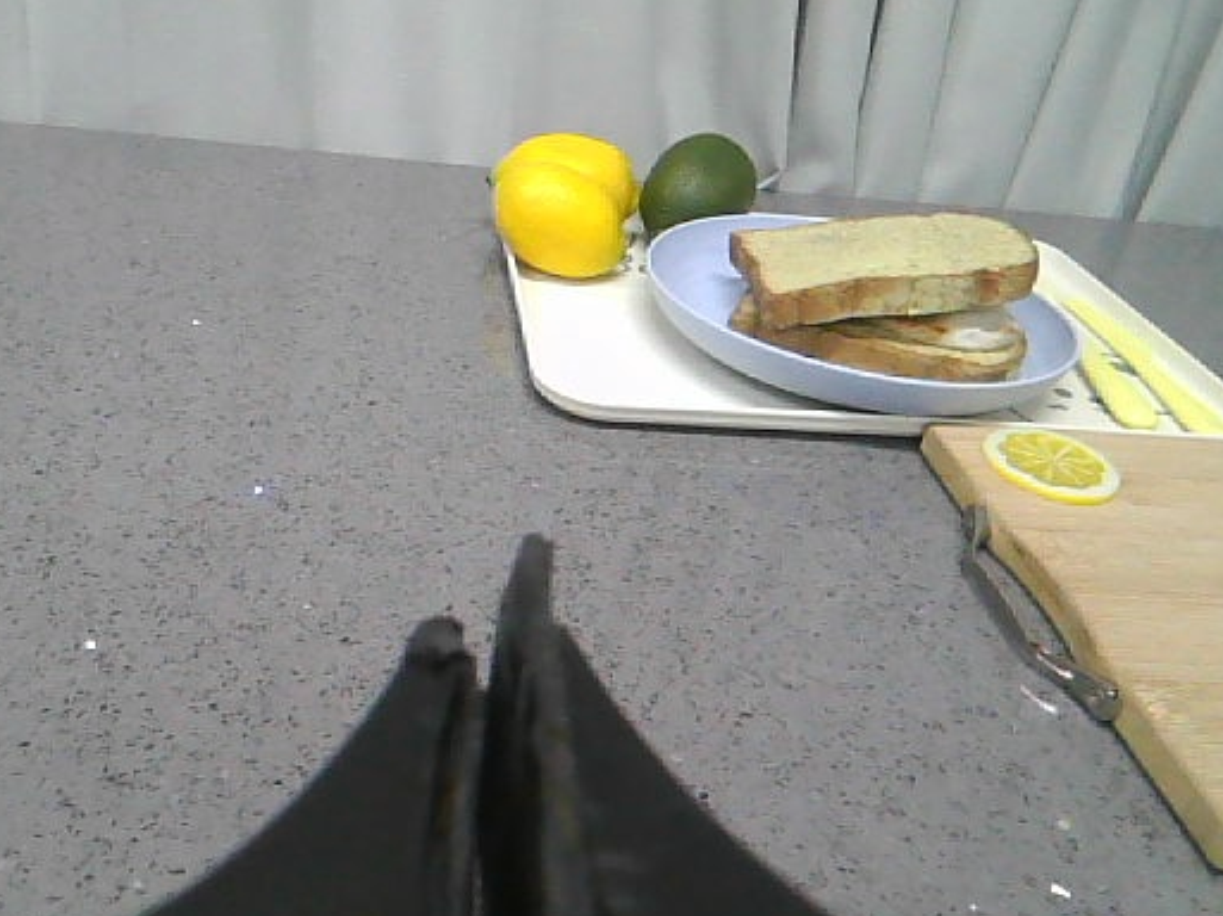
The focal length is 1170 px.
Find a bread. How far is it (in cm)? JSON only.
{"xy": [919, 263], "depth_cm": 57.5}
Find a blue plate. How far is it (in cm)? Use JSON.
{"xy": [706, 270], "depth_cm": 68.9}
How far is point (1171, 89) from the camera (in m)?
0.863
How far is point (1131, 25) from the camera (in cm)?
83.5
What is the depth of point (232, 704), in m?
0.366
